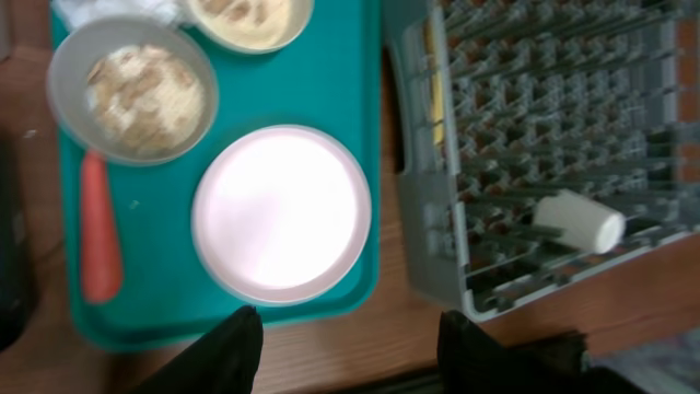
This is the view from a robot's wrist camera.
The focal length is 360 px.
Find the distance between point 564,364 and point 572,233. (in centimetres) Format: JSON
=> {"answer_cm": 24.0}
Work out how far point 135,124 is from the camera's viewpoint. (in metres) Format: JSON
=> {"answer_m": 0.320}
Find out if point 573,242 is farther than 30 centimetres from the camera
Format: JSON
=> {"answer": true}
